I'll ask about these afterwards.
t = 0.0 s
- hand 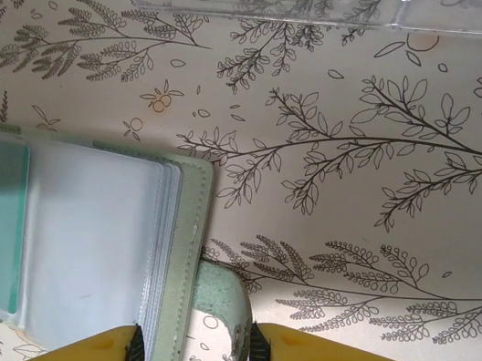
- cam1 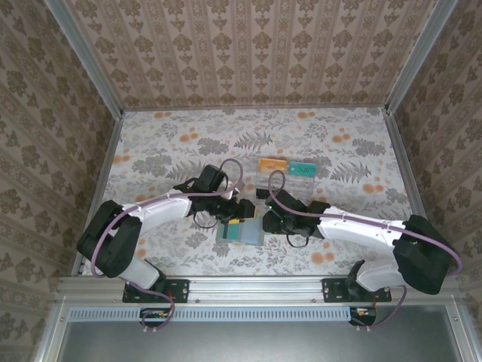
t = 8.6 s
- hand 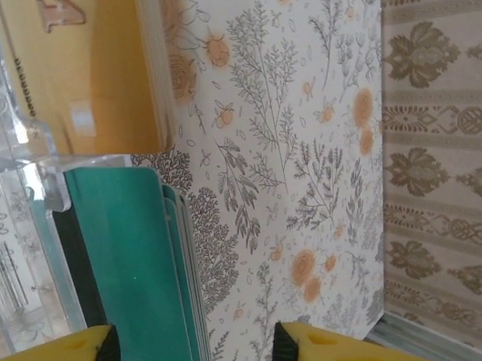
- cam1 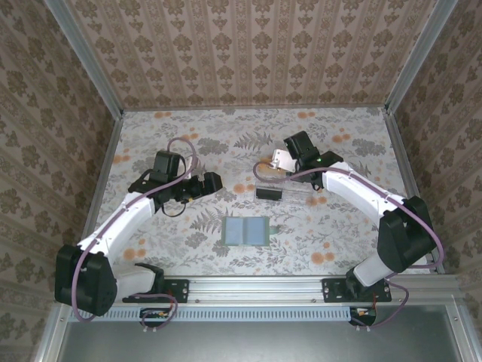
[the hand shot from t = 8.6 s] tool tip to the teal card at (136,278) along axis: 3.0 cm
